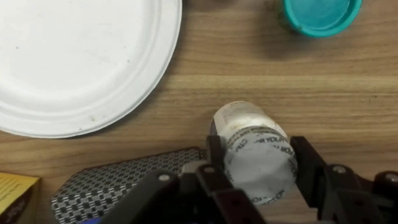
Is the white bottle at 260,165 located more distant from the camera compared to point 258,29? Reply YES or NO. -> NO
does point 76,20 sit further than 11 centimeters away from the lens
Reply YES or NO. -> YES
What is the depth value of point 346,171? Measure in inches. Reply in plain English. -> Point 346,171 sits 4.9 inches from the camera.
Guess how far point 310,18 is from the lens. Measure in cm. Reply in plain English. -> The distance between the lens and point 310,18 is 20.1 centimeters.
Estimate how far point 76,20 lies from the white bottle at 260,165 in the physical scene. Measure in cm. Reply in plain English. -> The real-world distance between the white bottle at 260,165 and point 76,20 is approximately 19.0 centimeters.
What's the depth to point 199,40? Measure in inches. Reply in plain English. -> In camera coordinates, point 199,40 has a depth of 10.0 inches.
